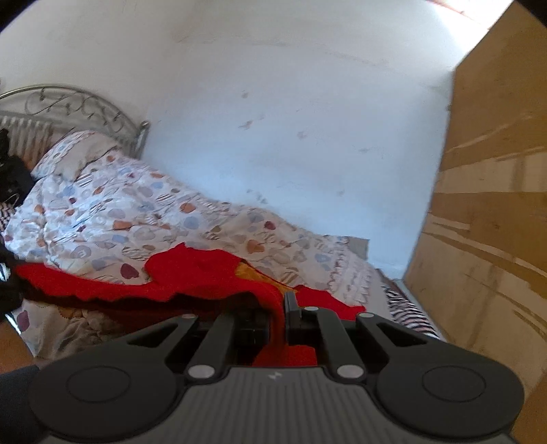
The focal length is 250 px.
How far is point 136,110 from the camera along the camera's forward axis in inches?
66.99

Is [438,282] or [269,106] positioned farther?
[269,106]

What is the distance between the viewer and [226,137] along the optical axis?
5.680ft

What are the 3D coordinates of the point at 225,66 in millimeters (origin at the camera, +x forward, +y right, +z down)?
(1655, -406, -1364)

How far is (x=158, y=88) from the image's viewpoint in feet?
5.875

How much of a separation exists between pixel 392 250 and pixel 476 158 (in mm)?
846

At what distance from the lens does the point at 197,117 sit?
1757 mm

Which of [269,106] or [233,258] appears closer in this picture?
[233,258]

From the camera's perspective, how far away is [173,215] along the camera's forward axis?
0.826 meters

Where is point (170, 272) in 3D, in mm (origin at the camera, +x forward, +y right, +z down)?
(478, -212, 70)

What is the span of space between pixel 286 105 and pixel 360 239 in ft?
3.451

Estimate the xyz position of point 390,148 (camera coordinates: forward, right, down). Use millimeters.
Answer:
(1510, 768, -607)

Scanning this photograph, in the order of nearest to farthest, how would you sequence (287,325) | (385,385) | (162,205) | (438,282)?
(385,385), (287,325), (162,205), (438,282)

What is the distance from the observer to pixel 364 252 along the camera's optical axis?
4.718 ft

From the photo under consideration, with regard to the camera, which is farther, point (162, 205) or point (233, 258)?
point (162, 205)

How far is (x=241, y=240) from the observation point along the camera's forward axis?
0.803 metres

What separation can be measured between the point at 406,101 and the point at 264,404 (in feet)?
6.367

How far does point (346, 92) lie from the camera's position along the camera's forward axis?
151.4cm

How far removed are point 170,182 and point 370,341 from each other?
107.2 centimetres

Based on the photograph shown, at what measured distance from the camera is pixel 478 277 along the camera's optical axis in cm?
73.7

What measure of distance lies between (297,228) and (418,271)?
34.18 inches

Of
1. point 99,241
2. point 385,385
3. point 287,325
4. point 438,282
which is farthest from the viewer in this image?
point 438,282

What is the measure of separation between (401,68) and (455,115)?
533 millimetres
